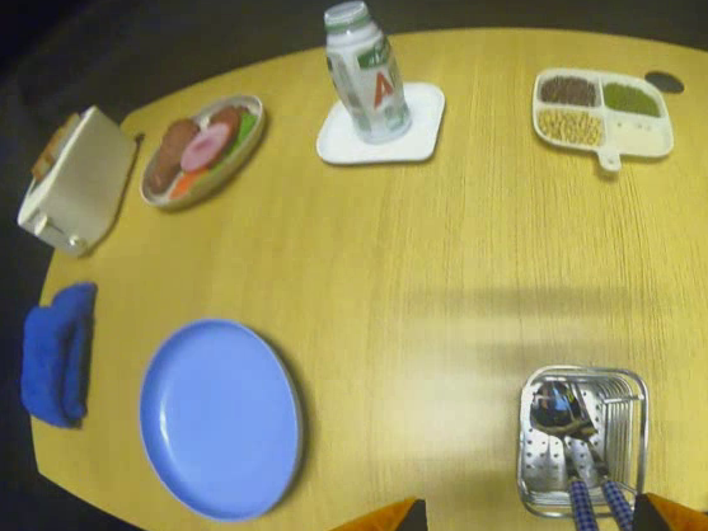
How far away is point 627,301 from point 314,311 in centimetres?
28.2

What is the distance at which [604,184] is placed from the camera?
34.9cm

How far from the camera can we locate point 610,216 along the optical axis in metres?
0.333

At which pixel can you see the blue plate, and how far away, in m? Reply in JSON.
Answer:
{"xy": [220, 417], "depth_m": 0.369}

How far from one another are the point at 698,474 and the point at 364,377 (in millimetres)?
307

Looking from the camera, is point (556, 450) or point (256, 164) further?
point (256, 164)

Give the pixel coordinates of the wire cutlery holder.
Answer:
(586, 440)

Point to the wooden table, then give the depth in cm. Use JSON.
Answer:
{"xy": [477, 253], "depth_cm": 36.1}

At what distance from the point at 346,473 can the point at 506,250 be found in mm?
264

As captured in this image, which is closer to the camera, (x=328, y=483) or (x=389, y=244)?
(x=328, y=483)

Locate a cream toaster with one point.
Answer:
(76, 179)

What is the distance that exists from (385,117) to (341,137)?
7.4cm

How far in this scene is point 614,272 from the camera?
31.0cm

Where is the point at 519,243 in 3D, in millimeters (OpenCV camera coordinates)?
(145, -25, 352)

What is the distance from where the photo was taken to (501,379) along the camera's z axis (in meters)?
0.307

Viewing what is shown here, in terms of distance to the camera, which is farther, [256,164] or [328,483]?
[256,164]

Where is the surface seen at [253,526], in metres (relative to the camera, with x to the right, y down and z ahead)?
(-0.127, 0.261, 0.321)

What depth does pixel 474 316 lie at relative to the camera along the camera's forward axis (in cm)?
33.7

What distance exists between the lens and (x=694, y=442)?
0.222m

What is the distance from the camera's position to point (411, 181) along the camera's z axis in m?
0.421

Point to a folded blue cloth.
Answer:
(59,355)

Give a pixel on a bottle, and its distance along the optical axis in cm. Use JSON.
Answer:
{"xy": [366, 71], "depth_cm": 35.1}

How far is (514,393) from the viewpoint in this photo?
0.980 ft
